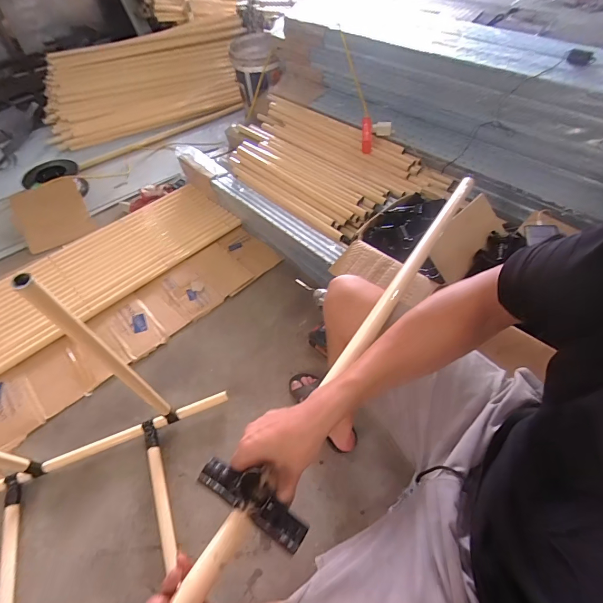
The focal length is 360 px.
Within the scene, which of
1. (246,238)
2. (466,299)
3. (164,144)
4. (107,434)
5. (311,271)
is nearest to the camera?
(466,299)

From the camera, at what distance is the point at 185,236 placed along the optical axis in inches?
56.82

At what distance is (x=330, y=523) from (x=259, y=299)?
26.69 inches

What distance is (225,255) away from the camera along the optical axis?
133.3 centimetres

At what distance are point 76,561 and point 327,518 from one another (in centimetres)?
56.0

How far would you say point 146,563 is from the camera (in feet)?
2.56

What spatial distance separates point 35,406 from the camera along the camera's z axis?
3.346ft

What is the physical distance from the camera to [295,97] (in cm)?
160.6

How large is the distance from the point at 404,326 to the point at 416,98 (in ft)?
4.23

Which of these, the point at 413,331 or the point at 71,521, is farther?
the point at 71,521

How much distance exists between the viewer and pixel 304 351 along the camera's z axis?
3.651ft

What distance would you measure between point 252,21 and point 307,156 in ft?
4.07

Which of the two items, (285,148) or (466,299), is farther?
(285,148)

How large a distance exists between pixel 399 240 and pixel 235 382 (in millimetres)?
619

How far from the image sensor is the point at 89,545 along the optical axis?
0.80 m

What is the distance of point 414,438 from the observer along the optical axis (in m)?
0.56

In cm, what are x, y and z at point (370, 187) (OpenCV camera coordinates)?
(25.5, -42.1, 133.0)

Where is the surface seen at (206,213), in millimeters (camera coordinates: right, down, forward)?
(-400, -373, 1515)

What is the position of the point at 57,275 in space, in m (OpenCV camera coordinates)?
(-0.879, -0.094, 1.294)

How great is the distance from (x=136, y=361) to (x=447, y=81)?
1.42 metres

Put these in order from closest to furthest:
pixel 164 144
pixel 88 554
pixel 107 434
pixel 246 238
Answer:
pixel 88 554
pixel 107 434
pixel 246 238
pixel 164 144

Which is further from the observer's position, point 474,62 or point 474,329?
point 474,62

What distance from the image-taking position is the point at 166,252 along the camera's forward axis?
138.2cm
